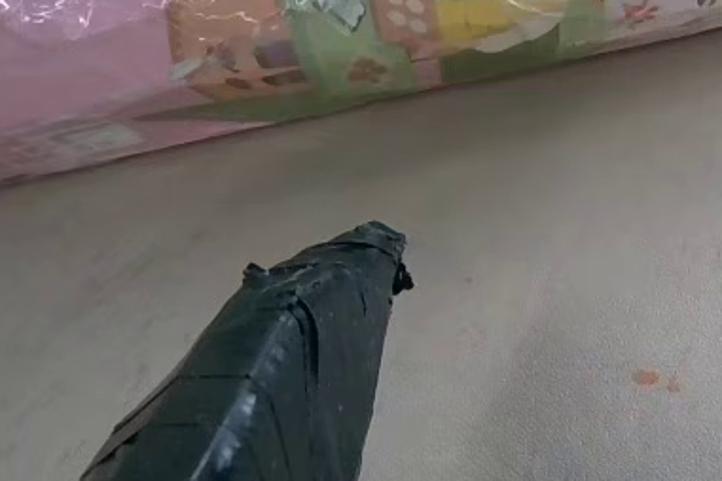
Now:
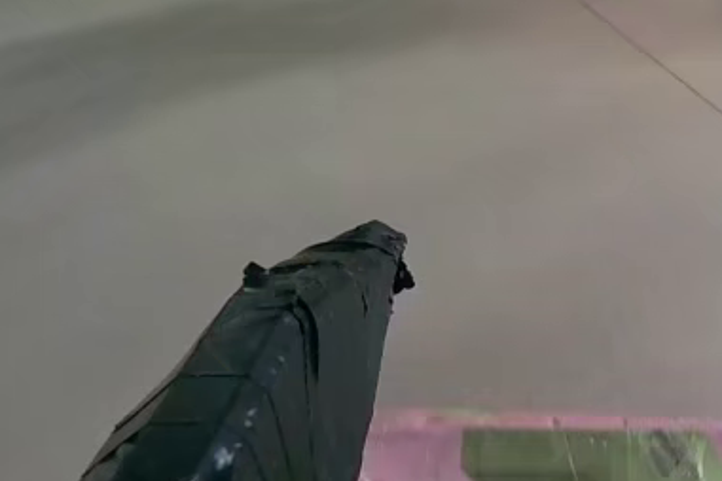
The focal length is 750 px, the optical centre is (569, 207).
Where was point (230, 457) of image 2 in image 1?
on the gripper
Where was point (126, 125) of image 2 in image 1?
out of view
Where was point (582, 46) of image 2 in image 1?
out of view
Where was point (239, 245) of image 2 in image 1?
out of view
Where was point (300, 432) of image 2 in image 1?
on the gripper
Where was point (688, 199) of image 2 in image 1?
out of view
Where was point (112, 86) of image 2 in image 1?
out of view
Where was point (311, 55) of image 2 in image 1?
out of view
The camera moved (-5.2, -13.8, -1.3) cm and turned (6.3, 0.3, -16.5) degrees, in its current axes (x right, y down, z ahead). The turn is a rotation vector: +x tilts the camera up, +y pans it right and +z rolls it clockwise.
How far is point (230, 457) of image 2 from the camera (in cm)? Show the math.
Match in image 1: it moves with the camera, so can't triangulate
Depth by eye ≈ 5.7 cm
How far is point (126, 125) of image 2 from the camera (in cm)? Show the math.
Match in image 1: out of view, so can't triangulate
Depth by eye ≈ 31.2 cm
